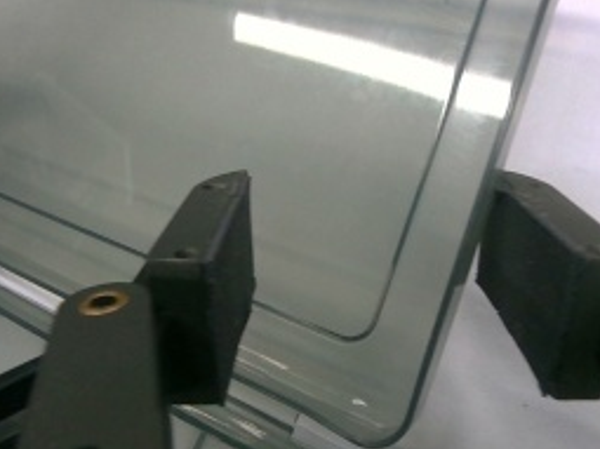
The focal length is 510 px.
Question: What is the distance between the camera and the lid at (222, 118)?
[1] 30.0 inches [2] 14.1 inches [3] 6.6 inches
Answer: 3

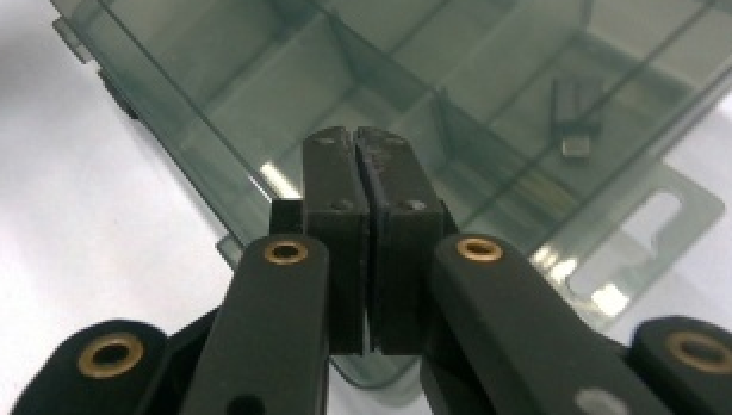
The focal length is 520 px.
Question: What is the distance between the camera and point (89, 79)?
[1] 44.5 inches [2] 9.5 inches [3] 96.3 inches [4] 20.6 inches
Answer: 2

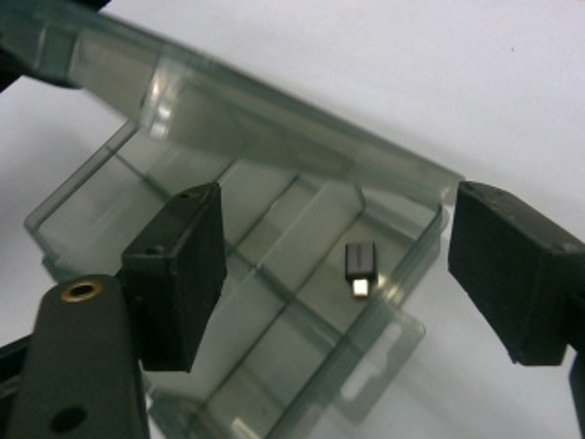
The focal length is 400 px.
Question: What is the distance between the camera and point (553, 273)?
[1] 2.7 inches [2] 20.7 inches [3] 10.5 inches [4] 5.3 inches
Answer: 1

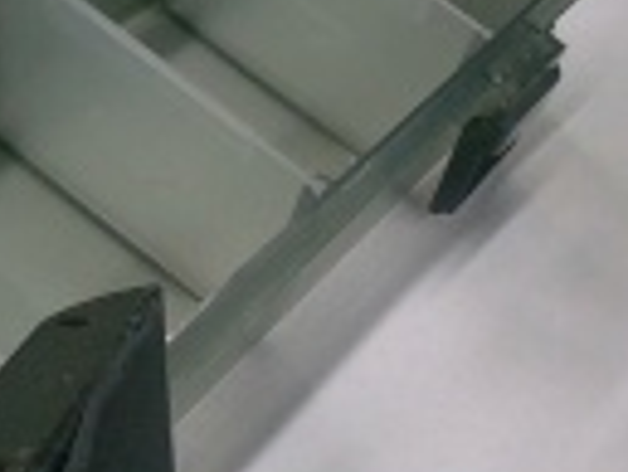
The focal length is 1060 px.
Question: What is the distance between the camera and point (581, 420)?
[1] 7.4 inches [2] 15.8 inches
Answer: 1

